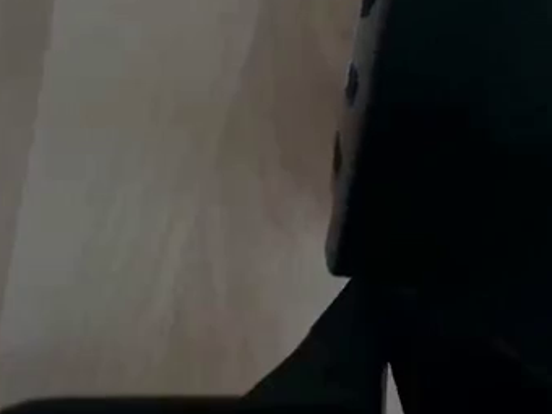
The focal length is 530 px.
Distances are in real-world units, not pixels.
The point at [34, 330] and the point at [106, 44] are 8 cm apart.
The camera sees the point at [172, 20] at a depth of 12 cm.
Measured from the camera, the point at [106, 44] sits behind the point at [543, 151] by 4 cm.
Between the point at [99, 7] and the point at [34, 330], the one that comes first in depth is the point at [99, 7].
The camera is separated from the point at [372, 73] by 8 cm.
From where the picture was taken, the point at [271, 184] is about 13 cm away.
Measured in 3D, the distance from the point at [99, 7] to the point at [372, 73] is 7 cm.
